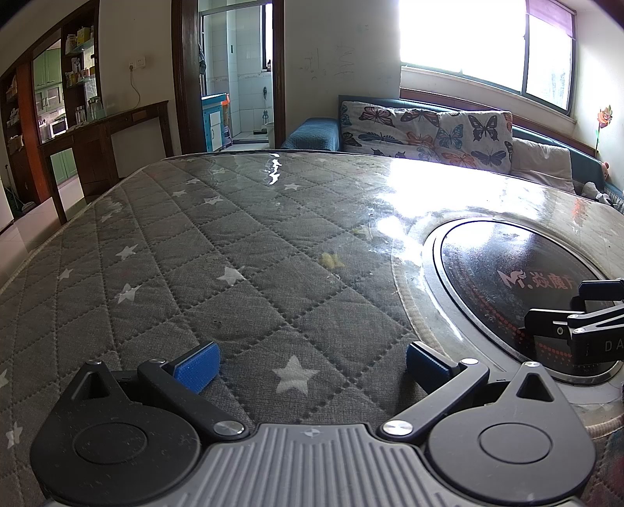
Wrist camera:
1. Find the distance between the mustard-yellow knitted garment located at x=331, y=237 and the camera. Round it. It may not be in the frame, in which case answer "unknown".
unknown
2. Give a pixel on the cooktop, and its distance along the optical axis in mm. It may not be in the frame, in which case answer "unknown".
x=519, y=289, 213 mm
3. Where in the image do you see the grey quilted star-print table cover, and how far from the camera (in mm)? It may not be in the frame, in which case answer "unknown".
x=219, y=249, 249 mm
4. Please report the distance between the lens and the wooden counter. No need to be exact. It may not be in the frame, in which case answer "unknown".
1304 mm
